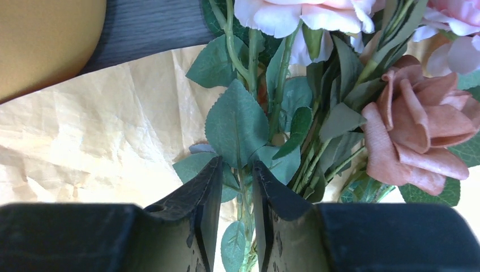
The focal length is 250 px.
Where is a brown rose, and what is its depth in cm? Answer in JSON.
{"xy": [422, 116], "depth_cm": 10.7}
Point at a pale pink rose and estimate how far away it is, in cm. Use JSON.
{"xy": [272, 16], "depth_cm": 9.6}
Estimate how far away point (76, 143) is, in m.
0.129
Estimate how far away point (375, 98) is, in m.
0.121
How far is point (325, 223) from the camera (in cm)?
3.5
